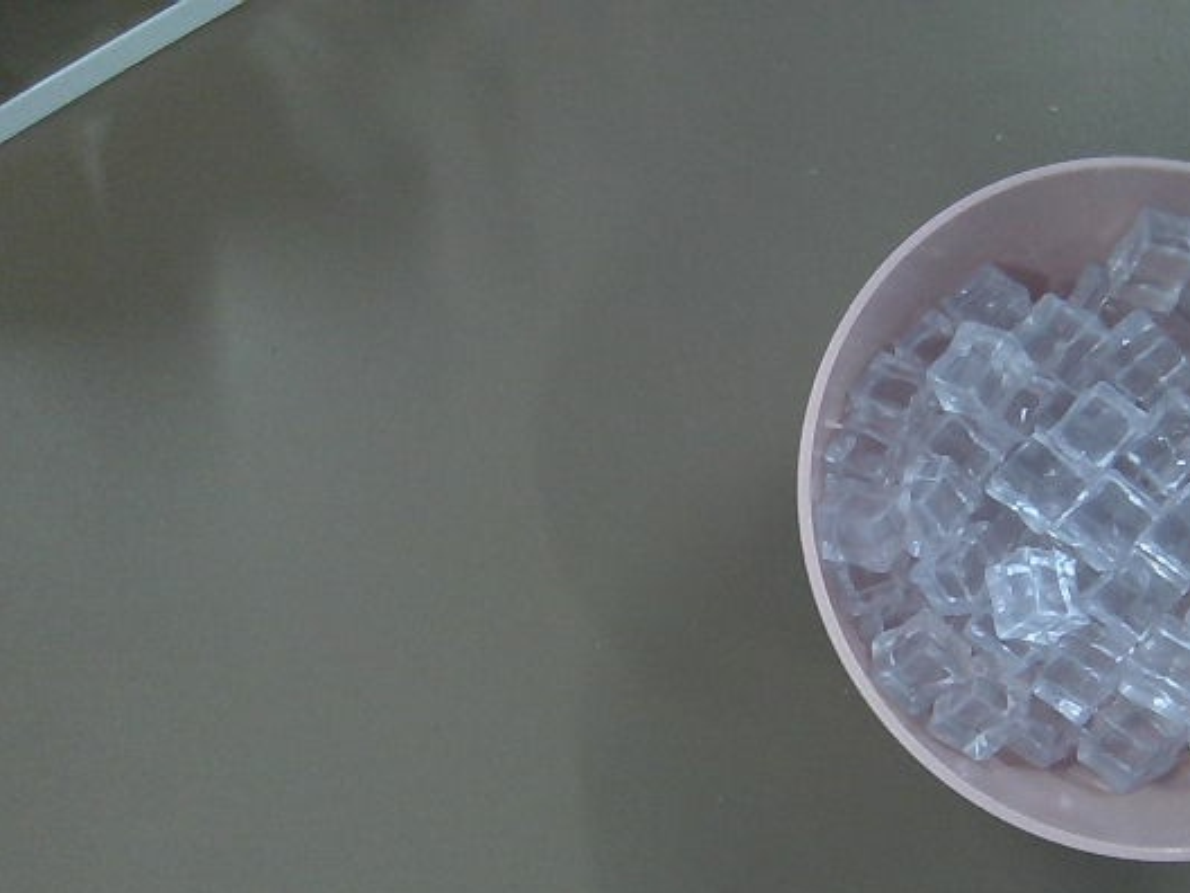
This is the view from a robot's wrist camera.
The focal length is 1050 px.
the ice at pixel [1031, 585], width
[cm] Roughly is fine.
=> It's about 3 centimetres across.
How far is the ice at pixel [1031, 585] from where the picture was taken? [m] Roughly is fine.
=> 0.33 metres or so.
